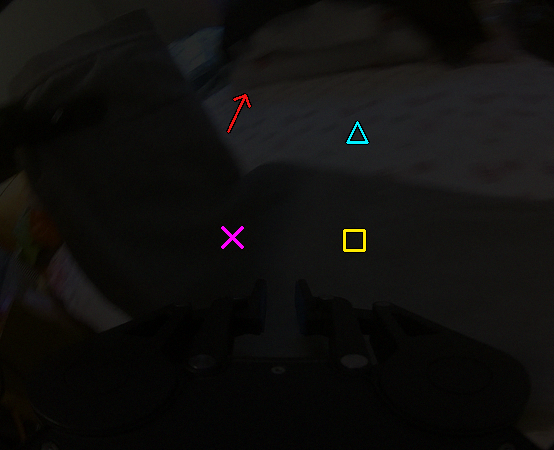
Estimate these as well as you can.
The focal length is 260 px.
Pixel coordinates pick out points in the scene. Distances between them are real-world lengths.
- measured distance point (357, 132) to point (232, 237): 214 mm
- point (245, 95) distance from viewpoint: 606 mm
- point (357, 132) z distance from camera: 319 mm
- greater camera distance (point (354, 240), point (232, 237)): point (232, 237)
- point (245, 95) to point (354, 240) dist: 554 mm
